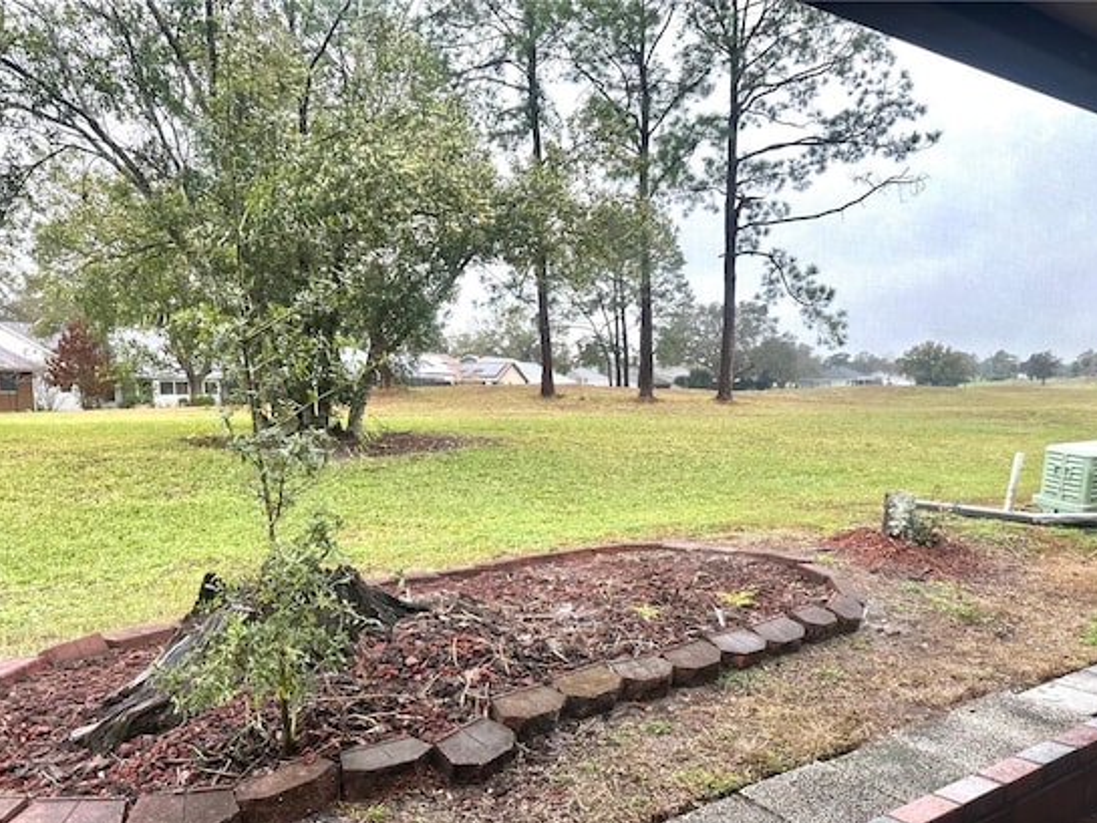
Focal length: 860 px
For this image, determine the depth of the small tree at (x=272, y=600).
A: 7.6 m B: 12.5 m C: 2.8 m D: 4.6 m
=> C
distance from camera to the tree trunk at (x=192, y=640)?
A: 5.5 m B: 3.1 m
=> B
